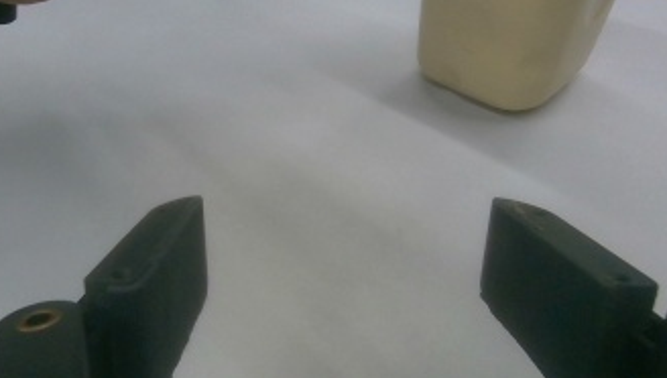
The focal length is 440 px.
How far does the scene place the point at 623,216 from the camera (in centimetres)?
21.2

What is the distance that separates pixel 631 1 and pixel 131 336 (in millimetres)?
426

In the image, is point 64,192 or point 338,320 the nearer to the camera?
point 338,320

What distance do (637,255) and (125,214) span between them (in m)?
0.237

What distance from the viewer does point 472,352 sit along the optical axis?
0.551 ft

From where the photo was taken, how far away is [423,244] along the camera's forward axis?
0.663ft

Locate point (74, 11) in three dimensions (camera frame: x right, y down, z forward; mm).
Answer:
(-233, -160, 381)

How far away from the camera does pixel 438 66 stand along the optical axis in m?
0.272

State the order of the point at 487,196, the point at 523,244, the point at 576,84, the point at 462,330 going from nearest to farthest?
the point at 523,244
the point at 462,330
the point at 487,196
the point at 576,84

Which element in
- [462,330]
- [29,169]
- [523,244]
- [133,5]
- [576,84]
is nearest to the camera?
[523,244]

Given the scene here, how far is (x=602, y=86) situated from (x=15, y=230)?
1.125 feet

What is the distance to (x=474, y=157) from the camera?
24.1cm

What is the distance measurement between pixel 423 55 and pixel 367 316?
0.169 metres

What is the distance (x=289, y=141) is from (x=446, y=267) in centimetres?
11.3

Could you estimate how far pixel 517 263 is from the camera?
0.303 ft

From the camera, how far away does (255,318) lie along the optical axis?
17.8 centimetres

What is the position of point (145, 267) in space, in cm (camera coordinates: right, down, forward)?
(-3.1, 1.3, 7.0)

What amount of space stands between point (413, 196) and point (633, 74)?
0.587ft

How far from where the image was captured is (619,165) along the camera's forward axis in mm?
235

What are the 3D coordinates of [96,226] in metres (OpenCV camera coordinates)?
(-0.118, 0.019, 0.213)

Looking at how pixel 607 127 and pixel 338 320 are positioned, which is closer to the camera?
pixel 338 320

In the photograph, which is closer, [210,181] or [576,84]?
[210,181]

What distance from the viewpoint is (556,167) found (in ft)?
0.768
